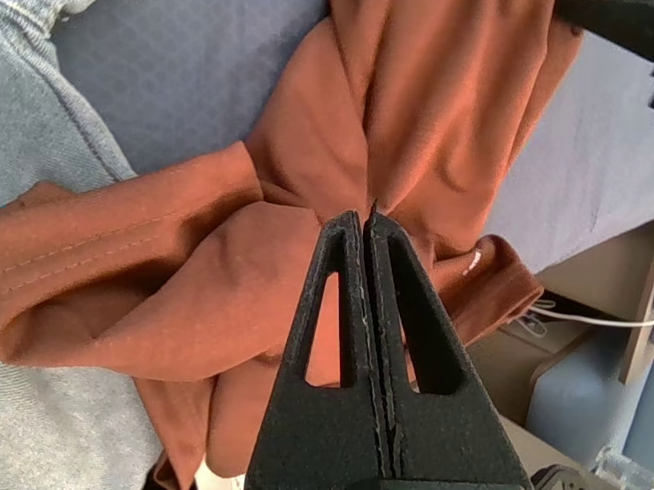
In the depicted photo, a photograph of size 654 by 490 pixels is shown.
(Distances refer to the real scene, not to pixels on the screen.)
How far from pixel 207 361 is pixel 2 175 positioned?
0.329ft

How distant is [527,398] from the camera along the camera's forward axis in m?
1.303

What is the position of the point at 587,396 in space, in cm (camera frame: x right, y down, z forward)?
(60.5, 35.4, 121.3)

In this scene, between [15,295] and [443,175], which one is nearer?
[15,295]

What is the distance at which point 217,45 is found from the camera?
0.244 m

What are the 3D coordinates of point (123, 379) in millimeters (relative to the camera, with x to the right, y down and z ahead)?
(-97, 63, 241)

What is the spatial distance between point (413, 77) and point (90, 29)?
0.153 metres

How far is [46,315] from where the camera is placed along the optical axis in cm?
18.2

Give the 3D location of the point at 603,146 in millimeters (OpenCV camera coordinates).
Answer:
(292, -105, 552)

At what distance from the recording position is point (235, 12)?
0.800ft

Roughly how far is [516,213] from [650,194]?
346 millimetres

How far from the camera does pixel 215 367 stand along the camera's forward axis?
0.201 meters

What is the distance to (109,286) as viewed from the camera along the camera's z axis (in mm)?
197

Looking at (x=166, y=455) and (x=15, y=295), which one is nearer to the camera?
(x=15, y=295)

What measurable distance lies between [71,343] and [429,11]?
0.722ft

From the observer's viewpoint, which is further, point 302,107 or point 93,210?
point 302,107

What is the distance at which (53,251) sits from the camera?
0.177 meters

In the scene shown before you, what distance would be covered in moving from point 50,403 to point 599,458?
57.85 inches

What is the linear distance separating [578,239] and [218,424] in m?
0.495

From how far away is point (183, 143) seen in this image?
0.814ft

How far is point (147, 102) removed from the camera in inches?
9.02
